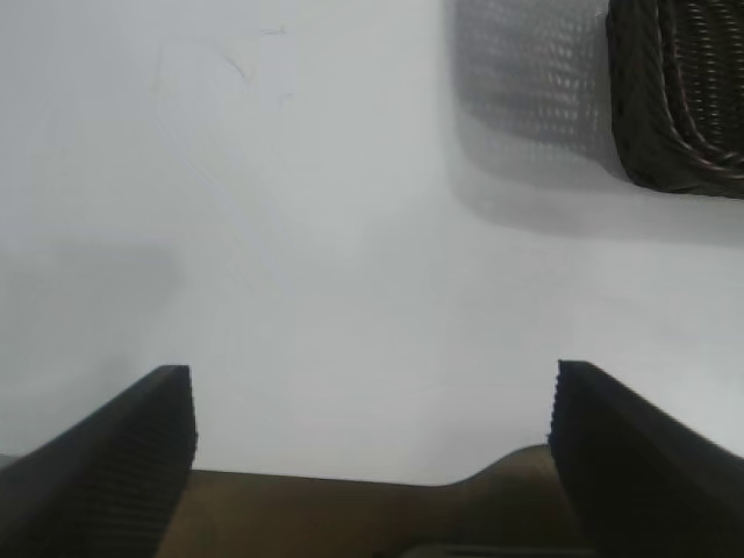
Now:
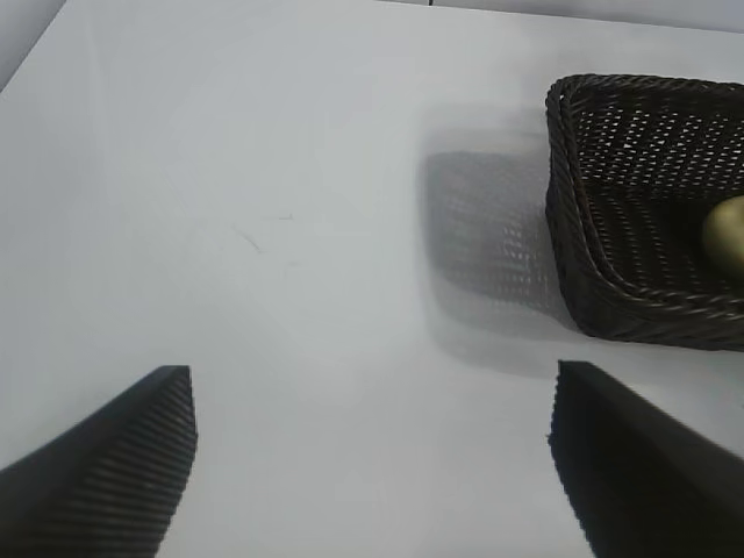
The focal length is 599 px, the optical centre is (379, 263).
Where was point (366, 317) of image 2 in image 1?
[376, 165]
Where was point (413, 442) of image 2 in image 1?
[426, 314]
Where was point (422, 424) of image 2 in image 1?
[437, 294]
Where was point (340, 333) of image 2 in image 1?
[344, 184]
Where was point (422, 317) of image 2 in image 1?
[443, 165]
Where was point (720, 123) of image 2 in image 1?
out of view
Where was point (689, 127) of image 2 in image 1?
out of view
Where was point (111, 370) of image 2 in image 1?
[79, 228]
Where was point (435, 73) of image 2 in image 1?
out of view
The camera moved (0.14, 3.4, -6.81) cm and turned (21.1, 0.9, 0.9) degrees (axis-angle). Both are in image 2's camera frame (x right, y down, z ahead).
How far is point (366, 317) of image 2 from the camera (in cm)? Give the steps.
Match in image 1: (376, 165)
Lens distortion: small
With the camera's turn undone = (376, 165) rotated by (-21.1, -0.9, -0.9) degrees = (367, 388)
Shift in y = 388 - 317 = 71 px
Pixels from centre = 388 - 263 = 125 px
Depth = (focal length * move down - pixels from centre * move ahead) / shift = (599 * 3.4 - 125 * (-6.81)) / 71 = (2036.6 - (-851.25)) / 71 = 2887.85 / 71 = 40.7 cm
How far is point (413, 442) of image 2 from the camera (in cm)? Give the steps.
Match in image 1: (426, 314)
Lens distortion: small
With the camera's turn undone = (426, 314) rotated by (-21.1, -0.9, -0.9) degrees = (424, 554)
Shift in y = 554 - 442 = 112 px
Pixels from centre = 554 - 263 = 291 px
Depth = (focal length * move down - pixels from centre * move ahead) / shift = (599 * 3.4 - 291 * (-6.81)) / 112 = (2036.6 - (-1981.71)) / 112 = 4018.31 / 112 = 35.9 cm
